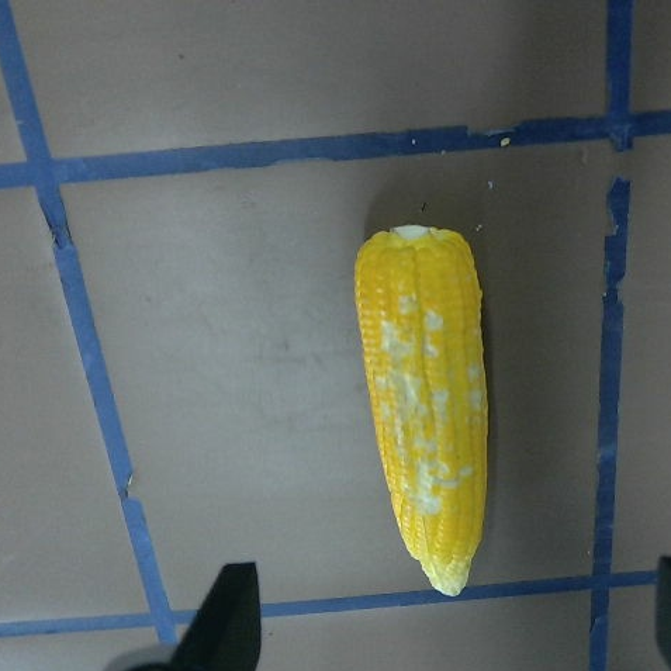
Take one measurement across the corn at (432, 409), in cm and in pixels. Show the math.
True span ≈ 5.2 cm
Opposite edges: (373, 415), (485, 404)
Apparent span = √((485 − 373)² + (415 − 404)²) = 113 px
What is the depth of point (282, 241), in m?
0.31
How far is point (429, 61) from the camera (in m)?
0.28
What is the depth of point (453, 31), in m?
0.28
